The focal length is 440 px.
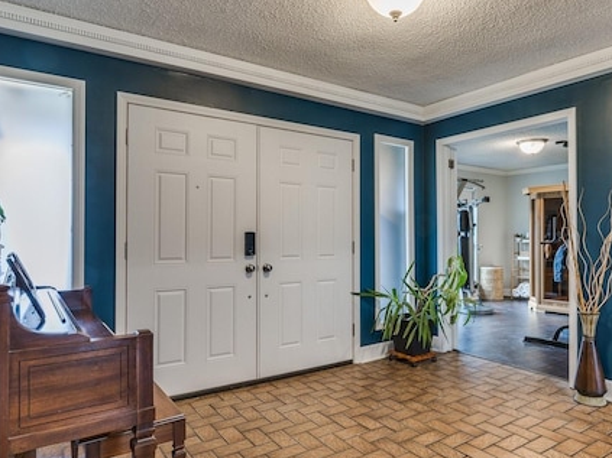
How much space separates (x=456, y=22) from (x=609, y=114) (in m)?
1.41

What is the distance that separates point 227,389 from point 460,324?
3.42m

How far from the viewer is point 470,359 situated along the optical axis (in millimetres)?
4155

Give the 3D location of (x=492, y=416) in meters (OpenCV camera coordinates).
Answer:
(1.25, 1.25, 2.81)

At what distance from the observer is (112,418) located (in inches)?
58.6

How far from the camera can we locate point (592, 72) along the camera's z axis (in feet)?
10.1

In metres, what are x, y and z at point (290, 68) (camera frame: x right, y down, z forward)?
(-0.11, -1.29, 3.58)

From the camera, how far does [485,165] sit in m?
7.63

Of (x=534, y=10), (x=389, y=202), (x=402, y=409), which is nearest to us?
(x=534, y=10)

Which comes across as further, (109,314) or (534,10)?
(109,314)

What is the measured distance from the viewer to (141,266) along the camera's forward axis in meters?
3.19

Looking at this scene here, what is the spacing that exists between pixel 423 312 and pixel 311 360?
1.14m

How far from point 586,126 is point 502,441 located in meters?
2.38

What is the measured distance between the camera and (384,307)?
4314mm

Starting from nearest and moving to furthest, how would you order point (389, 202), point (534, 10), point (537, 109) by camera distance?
point (534, 10) < point (537, 109) < point (389, 202)

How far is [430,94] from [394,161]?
772 millimetres

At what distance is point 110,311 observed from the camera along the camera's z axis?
308 cm

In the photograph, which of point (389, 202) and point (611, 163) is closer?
point (611, 163)

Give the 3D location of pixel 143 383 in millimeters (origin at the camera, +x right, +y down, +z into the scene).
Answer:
(-545, 530, 1552)

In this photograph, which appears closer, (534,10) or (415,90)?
(534,10)

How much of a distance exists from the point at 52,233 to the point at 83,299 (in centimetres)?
82

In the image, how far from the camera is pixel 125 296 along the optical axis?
3.12 metres

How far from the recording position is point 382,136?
14.4 feet
